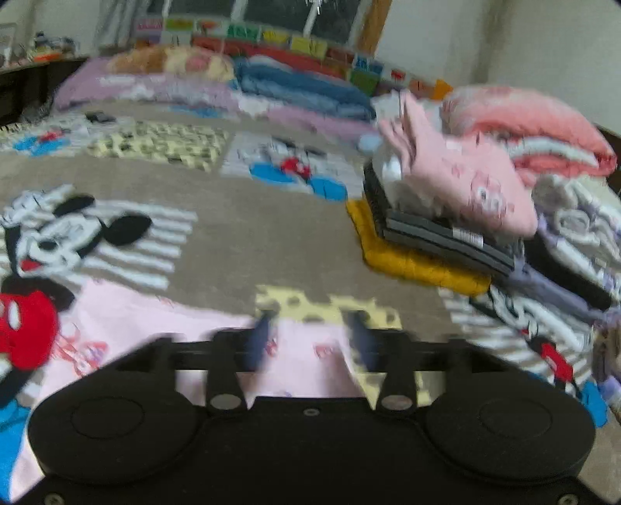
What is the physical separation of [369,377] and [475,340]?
149 millimetres

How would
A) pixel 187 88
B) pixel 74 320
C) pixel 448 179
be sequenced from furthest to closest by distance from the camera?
pixel 187 88
pixel 448 179
pixel 74 320

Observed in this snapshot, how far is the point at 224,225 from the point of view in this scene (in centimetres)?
31.8

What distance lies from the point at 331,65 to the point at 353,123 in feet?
1.752

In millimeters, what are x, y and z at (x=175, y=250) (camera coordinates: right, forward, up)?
(-132, 258, -1)

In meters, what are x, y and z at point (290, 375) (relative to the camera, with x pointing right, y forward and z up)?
(-0.015, 0.184, -0.085)

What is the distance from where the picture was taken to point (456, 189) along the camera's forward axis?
25.2cm

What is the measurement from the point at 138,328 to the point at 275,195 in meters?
0.291

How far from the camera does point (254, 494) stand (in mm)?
35

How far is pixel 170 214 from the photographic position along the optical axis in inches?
11.98

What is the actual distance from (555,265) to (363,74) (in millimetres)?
1371

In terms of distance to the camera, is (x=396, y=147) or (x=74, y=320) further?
(x=396, y=147)

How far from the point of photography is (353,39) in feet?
4.171

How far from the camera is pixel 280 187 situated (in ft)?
1.482

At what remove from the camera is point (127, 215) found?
278mm

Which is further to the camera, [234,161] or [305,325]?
[234,161]

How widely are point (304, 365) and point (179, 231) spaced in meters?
0.191

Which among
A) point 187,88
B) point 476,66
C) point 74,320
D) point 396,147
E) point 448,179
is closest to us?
point 74,320

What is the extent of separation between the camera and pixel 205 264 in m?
0.257

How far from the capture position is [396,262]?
0.314 metres

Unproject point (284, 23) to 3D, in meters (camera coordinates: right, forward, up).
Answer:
(-0.140, 1.130, 1.145)

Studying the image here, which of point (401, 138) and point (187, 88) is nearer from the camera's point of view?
point (401, 138)

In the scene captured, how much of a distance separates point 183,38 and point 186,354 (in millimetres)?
1584
